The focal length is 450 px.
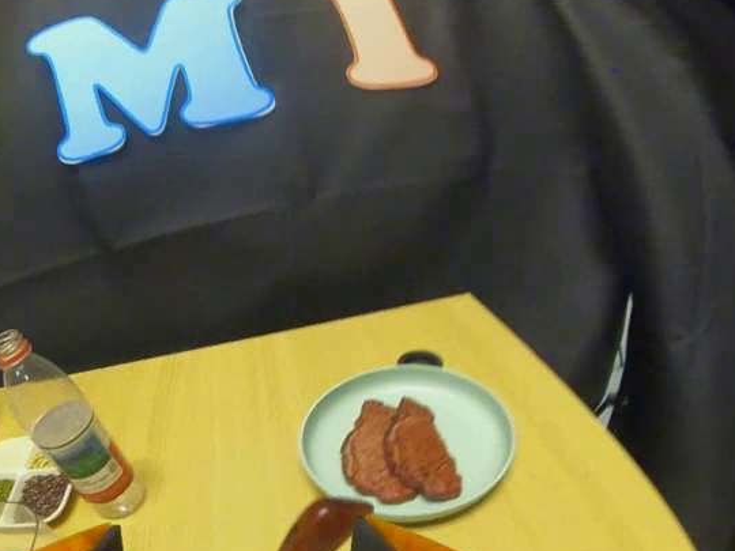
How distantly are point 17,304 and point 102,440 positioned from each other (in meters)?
0.50

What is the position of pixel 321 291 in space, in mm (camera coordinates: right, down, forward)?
(-78, 32, 757)

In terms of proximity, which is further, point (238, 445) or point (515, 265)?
point (515, 265)

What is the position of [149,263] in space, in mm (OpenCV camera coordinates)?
(-354, -32, 663)

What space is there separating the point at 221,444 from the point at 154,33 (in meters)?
0.71

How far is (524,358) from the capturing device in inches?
20.08

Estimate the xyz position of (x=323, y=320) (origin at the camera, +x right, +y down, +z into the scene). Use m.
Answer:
(-0.078, 0.090, 0.773)

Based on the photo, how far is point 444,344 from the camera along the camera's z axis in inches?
22.09

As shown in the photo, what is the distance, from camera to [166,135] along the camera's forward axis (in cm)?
61.9

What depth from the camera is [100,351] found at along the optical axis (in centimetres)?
67.6

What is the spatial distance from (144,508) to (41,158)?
0.64 m

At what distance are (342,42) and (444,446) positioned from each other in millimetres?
685

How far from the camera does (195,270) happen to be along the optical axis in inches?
27.11

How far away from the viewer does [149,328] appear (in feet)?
2.27

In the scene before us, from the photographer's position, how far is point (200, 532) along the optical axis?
11.98 inches

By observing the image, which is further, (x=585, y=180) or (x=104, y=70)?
(x=585, y=180)

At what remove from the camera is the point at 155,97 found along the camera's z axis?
59.8 cm

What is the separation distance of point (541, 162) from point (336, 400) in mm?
620

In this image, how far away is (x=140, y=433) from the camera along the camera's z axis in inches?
17.35

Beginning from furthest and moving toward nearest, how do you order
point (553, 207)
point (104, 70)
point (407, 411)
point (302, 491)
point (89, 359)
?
point (553, 207) → point (89, 359) → point (104, 70) → point (407, 411) → point (302, 491)

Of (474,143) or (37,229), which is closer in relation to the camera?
(37,229)

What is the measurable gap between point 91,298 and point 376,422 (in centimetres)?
55.1

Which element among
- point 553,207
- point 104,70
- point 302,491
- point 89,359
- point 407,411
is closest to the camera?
point 302,491
